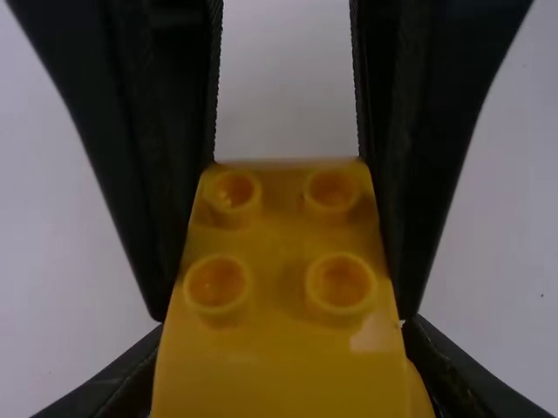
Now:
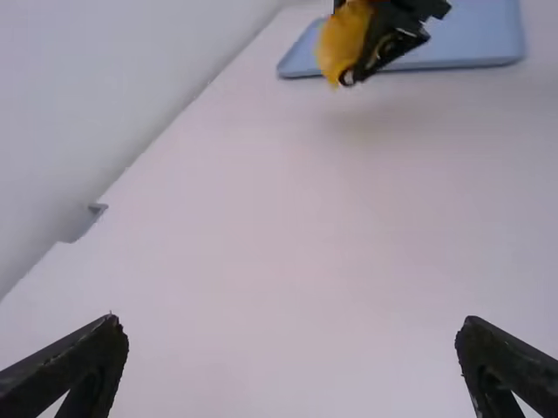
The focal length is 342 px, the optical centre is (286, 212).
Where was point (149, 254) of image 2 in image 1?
out of view
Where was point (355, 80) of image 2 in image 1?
moved
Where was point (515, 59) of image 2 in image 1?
out of view
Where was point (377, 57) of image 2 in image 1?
moved
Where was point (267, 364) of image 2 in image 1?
out of view
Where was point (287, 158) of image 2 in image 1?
out of view
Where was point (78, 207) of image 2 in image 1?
out of view
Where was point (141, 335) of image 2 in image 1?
out of view
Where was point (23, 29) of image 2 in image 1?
out of view
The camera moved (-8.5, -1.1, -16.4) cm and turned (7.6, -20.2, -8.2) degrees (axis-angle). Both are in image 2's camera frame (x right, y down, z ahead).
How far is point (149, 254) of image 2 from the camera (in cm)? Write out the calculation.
Match in image 1: out of view, so can't triangulate
Depth by eye ≈ 36.4 cm
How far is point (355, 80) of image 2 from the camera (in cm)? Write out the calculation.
Match in image 1: it moved, so can't triangulate
Depth by eye ≈ 36.1 cm
